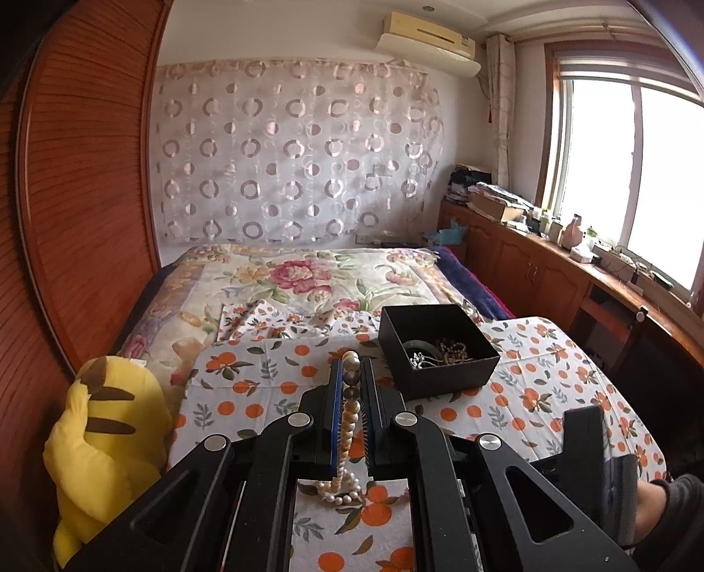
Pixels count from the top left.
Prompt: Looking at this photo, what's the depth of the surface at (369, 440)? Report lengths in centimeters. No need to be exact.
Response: 7 centimeters or so.

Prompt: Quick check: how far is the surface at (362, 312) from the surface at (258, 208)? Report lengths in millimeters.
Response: Roughly 1404 millimeters in a straight line.

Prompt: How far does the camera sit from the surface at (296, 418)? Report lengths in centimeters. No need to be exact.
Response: That's 8 centimeters.

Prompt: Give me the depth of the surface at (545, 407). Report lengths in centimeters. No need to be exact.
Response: The depth is 29 centimeters.

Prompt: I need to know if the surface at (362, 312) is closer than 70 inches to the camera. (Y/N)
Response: Y.

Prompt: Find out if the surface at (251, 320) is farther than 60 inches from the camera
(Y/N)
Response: N.

